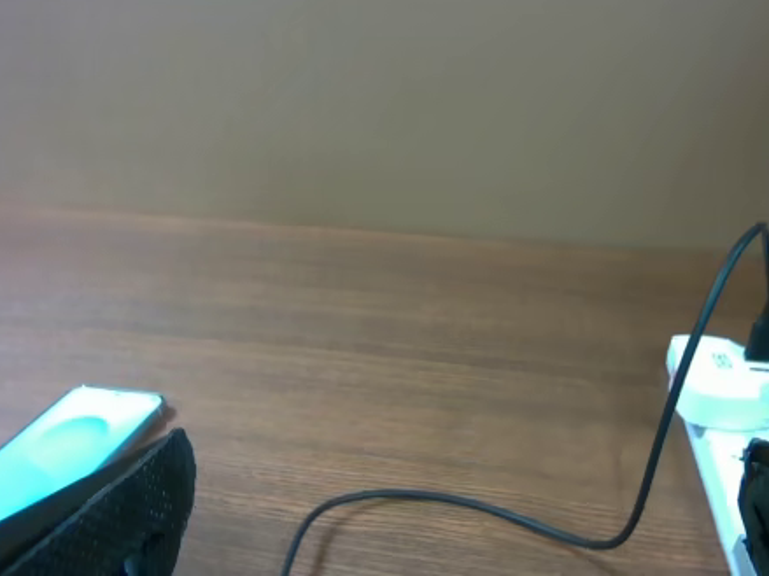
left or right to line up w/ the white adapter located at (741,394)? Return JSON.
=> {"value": "right"}
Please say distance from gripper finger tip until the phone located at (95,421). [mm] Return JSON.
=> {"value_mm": 346}
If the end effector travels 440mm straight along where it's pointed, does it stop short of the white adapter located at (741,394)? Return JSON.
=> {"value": false}
